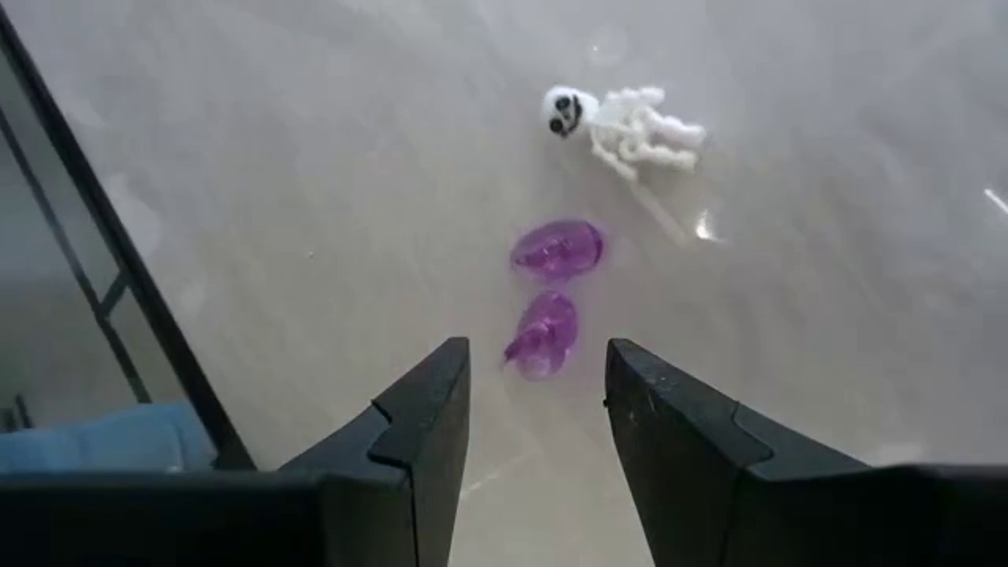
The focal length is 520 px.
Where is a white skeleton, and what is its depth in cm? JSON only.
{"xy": [621, 123], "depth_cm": 10.6}
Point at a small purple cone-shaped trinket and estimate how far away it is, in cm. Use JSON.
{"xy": [541, 345], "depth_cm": 12.9}
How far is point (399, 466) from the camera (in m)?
0.058
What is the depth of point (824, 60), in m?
0.095
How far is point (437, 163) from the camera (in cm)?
13.8
